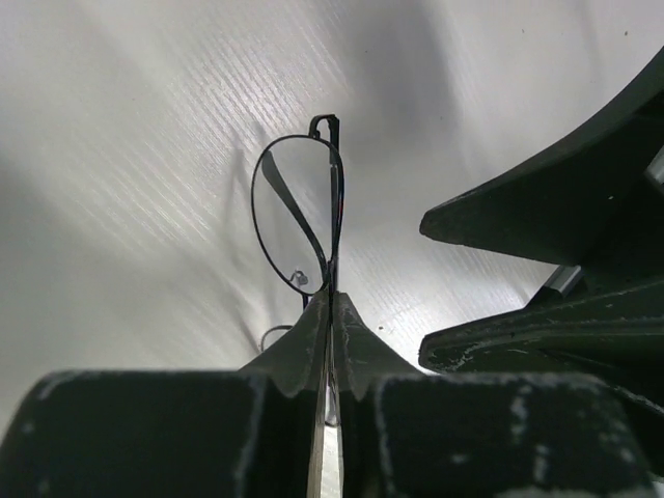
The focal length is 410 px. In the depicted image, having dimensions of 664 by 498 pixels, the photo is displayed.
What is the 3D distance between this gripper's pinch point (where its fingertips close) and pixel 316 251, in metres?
0.052

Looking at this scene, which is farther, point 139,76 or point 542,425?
point 139,76

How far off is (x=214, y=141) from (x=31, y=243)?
7.7cm

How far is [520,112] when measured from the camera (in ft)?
0.826

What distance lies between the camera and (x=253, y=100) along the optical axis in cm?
17.2

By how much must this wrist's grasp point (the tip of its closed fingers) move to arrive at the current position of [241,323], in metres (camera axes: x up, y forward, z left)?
(-0.018, 0.045, 0.042)

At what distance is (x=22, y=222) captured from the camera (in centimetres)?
14.3

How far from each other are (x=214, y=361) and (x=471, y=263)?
0.554 ft

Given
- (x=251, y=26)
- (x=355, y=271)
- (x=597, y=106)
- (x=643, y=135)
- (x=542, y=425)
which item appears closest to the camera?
(x=542, y=425)

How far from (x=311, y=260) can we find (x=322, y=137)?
0.195 feet

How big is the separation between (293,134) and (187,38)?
0.056 meters

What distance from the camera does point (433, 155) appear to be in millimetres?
226

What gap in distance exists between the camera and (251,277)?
0.628 feet

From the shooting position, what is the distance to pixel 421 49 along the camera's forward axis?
0.676 feet

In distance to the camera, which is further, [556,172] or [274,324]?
[274,324]

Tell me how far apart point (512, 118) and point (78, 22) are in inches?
8.94

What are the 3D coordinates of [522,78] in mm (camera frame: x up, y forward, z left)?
(104, 245, -116)

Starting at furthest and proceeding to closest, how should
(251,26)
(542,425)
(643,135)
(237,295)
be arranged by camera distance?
(237,295)
(251,26)
(643,135)
(542,425)

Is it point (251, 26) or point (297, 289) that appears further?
point (297, 289)

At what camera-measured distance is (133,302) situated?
16.8 centimetres

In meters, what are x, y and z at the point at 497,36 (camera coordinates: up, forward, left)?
(0.120, 0.228, -0.094)

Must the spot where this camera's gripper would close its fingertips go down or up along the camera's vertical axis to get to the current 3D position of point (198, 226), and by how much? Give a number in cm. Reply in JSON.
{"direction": "up", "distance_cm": 2.7}

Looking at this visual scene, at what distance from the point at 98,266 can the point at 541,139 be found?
26.7cm

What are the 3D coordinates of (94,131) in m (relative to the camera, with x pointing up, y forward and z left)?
(0.043, 0.147, 0.086)

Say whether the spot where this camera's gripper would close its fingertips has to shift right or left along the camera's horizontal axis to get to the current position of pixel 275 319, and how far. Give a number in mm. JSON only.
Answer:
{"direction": "left", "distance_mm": 27}

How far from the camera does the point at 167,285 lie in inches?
6.82

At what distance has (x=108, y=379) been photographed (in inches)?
1.34
